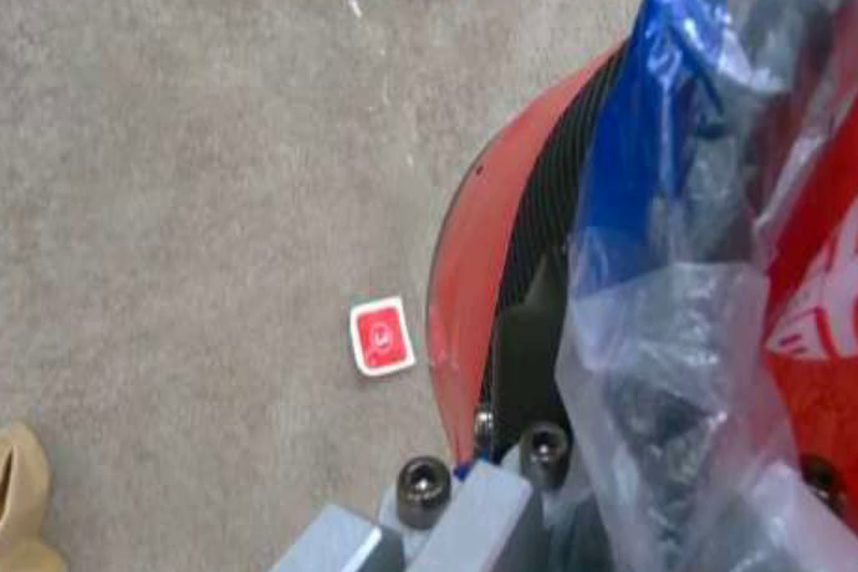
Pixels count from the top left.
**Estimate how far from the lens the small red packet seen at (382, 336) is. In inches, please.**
Around 20.6 inches.

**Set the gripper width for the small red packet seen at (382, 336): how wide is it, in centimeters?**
Maybe 4.9 centimeters.

